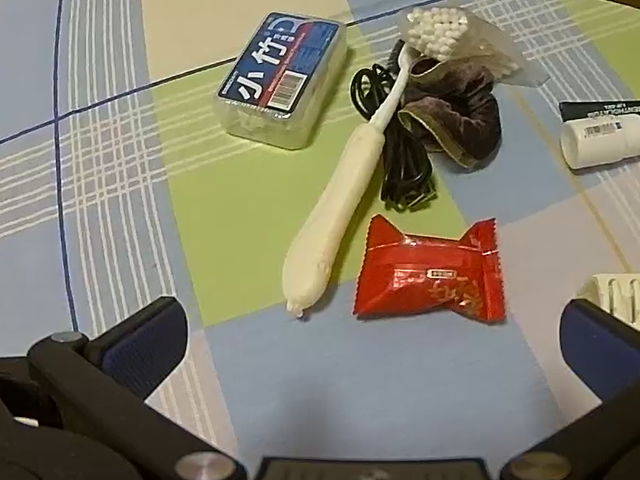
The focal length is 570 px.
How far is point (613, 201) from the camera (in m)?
0.307
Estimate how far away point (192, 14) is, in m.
0.392
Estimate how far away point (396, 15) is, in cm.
38.8
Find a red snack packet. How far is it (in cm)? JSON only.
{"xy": [407, 272], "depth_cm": 26.3}
